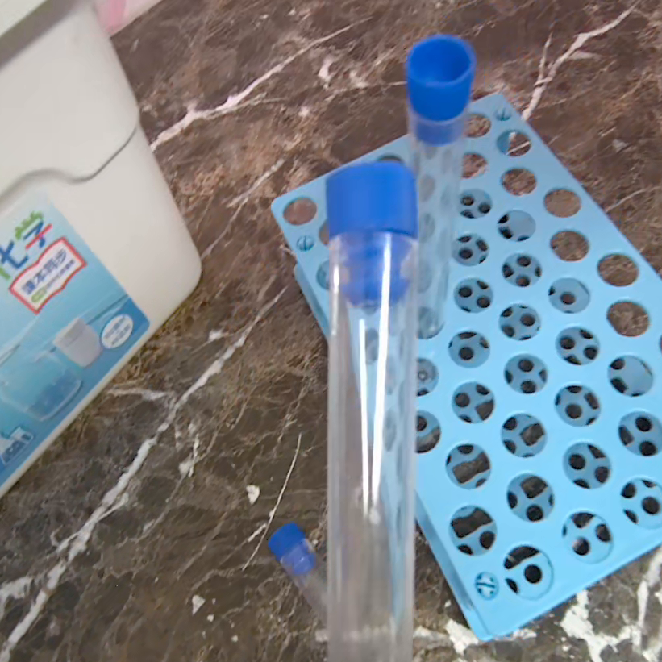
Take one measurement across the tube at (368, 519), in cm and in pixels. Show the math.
True span: about 1.4 cm
Edge pixels: (327, 519), (413, 519)
Apparent span = 413 - 327 = 86 px
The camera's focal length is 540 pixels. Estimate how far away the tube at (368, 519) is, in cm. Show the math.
Distance from the camera = focal length * true span / apparent span = 540 * 1.4 / 86 = 8.8 cm
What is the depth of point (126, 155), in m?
0.225
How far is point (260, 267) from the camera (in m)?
0.319
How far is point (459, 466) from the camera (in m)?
0.219
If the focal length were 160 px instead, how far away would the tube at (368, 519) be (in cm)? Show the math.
Distance from the camera = focal length * true span / apparent span = 160 * 1.4 / 86 = 2.6 cm
